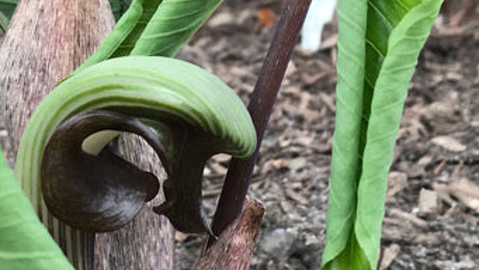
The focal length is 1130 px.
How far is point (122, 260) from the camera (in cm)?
32.6
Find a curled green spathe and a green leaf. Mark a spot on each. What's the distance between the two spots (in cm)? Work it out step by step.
Curled green spathe: at (146, 113), depth ≈ 23.7 cm
Green leaf: at (375, 58), depth ≈ 25.7 cm
Gap in the image plane ≈ 5.4 cm
Depth gap = 25.7 - 23.7 = 2.0 cm
Total distance = √(gap in the image plane² + depth gap²) = √(5.4² + 2.0²) = 5.8 cm
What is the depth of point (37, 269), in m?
0.207
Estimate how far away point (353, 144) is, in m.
0.248
